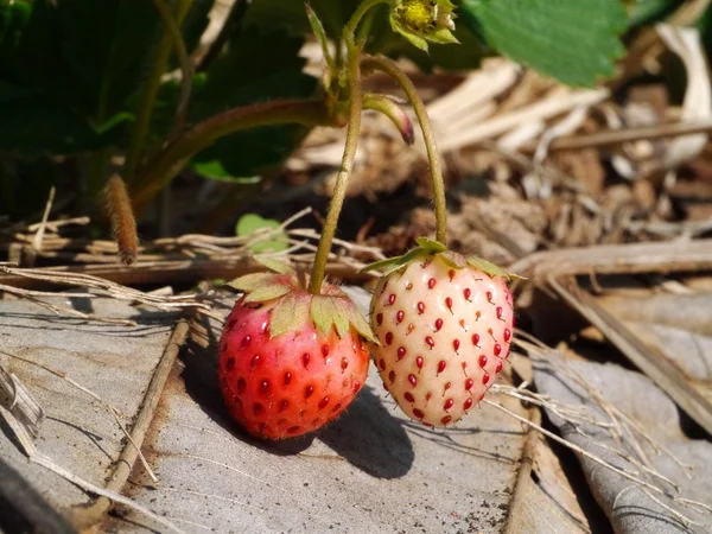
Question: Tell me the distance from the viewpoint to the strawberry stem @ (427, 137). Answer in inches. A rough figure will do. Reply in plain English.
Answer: Measured from the camera, the strawberry stem @ (427, 137) is 10 inches away.

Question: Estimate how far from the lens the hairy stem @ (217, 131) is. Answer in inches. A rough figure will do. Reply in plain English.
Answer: The scene depth at the hairy stem @ (217, 131) is 11 inches.

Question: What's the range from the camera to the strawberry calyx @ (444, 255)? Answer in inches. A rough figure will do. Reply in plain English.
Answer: The strawberry calyx @ (444, 255) has a depth from the camera of 10 inches.

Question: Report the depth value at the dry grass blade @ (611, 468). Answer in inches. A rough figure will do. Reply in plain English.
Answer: Seen from the camera, the dry grass blade @ (611, 468) lies at a depth of 11 inches.

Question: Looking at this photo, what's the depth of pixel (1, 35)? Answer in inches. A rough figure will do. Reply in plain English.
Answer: From where the picture was taken, pixel (1, 35) is about 12 inches away.

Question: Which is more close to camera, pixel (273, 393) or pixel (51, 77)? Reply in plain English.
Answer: Between pixel (273, 393) and pixel (51, 77), the lens is nearest to pixel (273, 393).

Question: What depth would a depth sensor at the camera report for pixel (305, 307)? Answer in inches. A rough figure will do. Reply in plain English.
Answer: The camera is separated from pixel (305, 307) by 10 inches.

